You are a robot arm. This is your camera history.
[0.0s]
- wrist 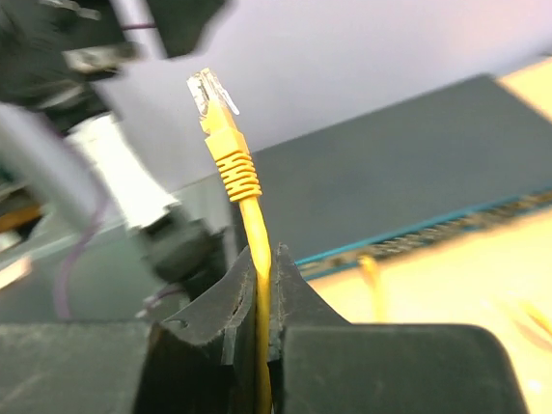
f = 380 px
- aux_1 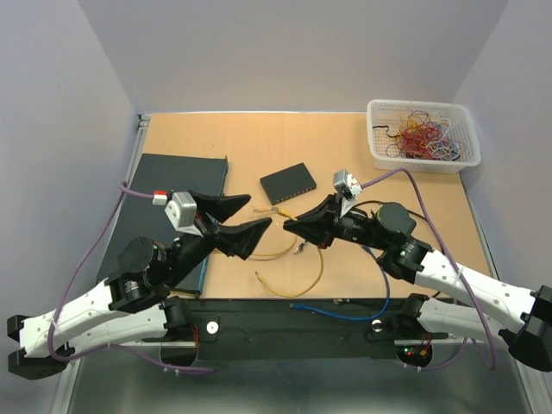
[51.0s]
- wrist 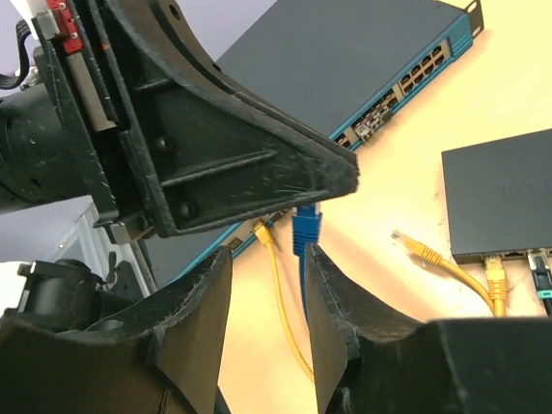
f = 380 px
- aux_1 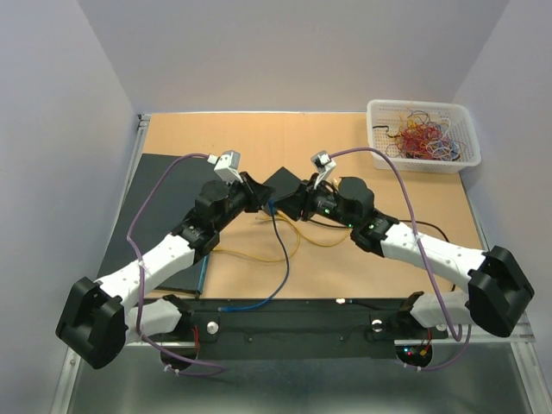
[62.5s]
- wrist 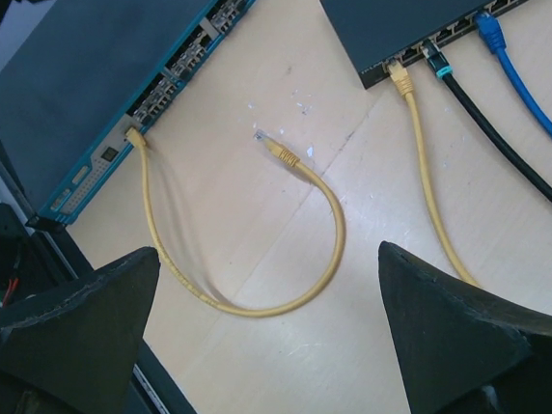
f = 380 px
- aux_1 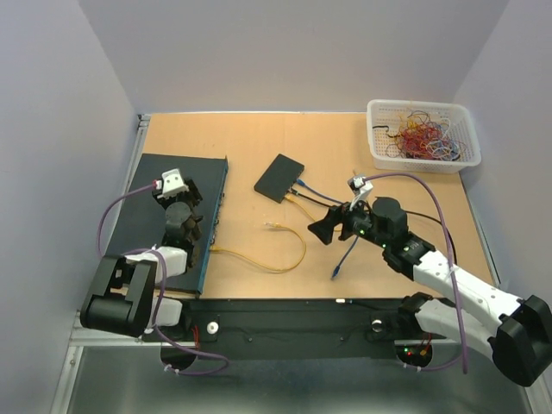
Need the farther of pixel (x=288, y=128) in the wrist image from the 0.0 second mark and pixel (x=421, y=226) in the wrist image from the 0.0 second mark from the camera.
pixel (x=288, y=128) in the wrist image from the 0.0 second mark
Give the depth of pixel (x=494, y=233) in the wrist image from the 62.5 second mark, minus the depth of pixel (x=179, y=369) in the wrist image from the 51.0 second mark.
7.0 in
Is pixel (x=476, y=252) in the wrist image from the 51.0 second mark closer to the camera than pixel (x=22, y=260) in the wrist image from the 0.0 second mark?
yes
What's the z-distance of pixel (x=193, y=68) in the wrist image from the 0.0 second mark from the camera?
25.6 in
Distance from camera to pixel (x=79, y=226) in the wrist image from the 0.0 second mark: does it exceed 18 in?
yes
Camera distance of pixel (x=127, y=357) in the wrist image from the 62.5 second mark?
4.7 in
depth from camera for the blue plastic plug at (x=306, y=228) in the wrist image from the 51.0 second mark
6.7 in
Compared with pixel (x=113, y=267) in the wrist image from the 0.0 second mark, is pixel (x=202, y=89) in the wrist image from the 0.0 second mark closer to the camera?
yes
